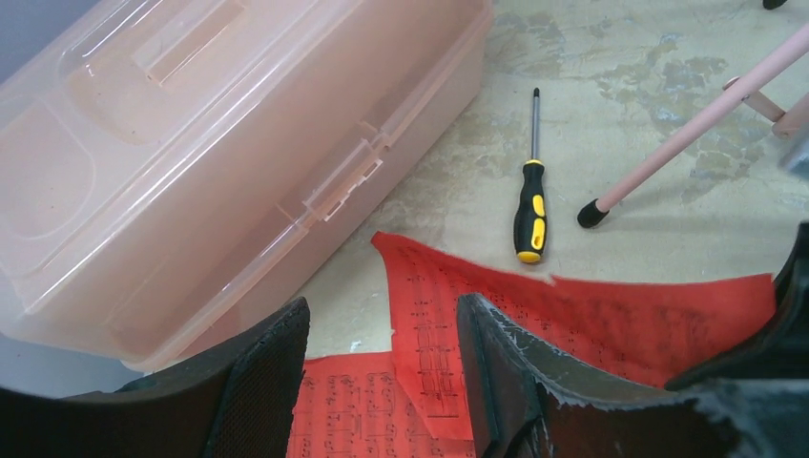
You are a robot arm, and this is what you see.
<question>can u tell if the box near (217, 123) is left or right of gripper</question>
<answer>left</answer>
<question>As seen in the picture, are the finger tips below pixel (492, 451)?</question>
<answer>no</answer>
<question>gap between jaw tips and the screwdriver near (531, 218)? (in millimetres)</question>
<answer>254</answer>
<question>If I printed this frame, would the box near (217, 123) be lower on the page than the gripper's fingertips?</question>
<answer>no</answer>
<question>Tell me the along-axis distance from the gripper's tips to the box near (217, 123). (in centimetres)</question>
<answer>13.6</answer>
